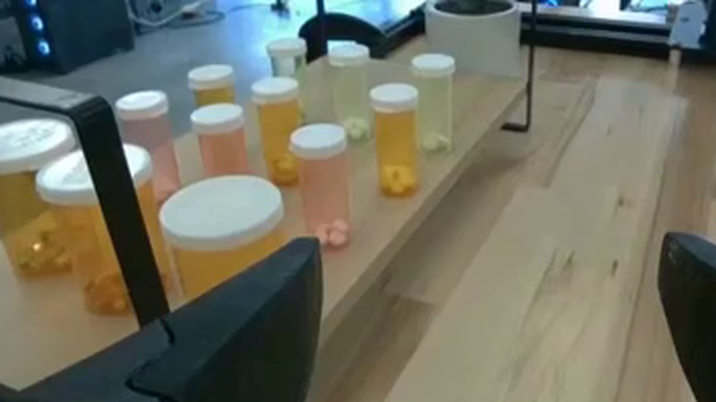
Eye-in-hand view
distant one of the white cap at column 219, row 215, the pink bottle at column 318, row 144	the pink bottle
